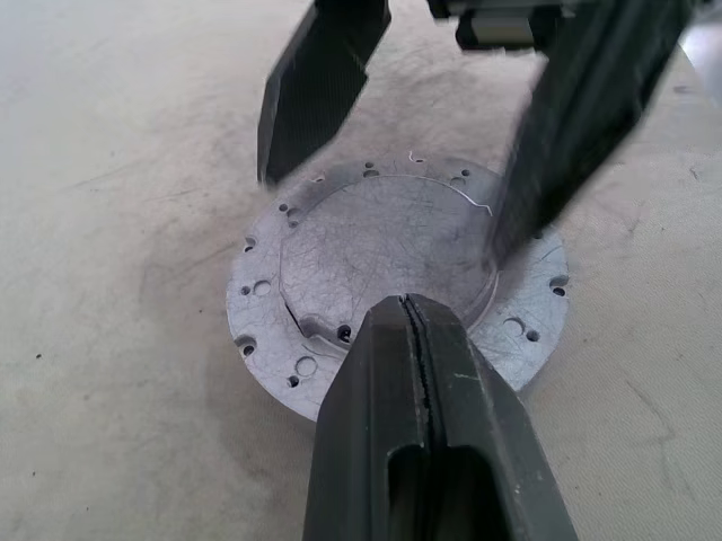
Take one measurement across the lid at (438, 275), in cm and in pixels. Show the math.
Real span ≈ 9.5 cm
Endpoints: (227, 306), (566, 257)
Apparent span = √((566 - 227)² + (306 - 257)²) = 343 px
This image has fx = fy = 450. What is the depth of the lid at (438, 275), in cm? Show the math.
Distance = focal length · real span / apparent span = 450 · 9.5 / 343 = 12.5 cm
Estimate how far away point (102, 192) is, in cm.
17.6
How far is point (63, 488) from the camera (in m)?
0.109
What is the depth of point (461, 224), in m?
0.128
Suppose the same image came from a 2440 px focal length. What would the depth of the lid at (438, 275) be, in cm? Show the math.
Distance = focal length · real span / apparent span = 2440 · 9.5 / 343 = 67.6 cm
